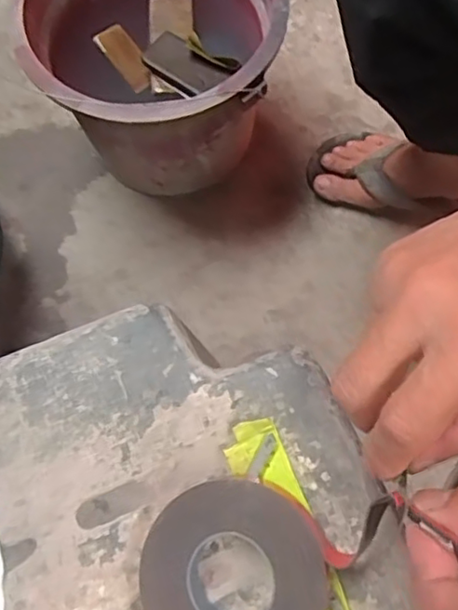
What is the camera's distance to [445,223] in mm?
258

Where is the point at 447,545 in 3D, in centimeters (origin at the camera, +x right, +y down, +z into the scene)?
(8.0, 8.8, 22.3)

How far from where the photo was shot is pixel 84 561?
297 millimetres

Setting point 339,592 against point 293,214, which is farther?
point 293,214

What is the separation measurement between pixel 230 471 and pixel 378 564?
78 mm

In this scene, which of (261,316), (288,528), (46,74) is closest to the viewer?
(288,528)

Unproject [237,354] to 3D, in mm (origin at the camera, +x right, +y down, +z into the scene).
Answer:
(11, 57, 708)

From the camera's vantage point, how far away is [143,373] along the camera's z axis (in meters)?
0.301

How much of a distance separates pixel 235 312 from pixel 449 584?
516mm

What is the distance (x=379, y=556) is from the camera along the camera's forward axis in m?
0.279

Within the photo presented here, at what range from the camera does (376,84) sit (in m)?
0.471

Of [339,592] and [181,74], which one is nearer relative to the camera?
[339,592]

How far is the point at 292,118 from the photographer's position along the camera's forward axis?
31.74 inches

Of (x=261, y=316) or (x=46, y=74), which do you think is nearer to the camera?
(x=46, y=74)

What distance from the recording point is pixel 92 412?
0.984ft

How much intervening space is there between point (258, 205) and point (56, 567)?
537 mm

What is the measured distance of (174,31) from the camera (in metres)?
0.674

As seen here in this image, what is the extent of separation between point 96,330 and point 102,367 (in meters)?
0.019

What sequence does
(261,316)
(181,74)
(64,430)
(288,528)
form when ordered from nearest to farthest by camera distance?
1. (288,528)
2. (64,430)
3. (181,74)
4. (261,316)

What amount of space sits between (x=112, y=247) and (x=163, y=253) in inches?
2.48

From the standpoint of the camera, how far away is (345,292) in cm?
73.3

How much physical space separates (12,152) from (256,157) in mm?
315

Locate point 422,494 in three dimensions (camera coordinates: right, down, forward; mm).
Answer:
(77, 75, 243)
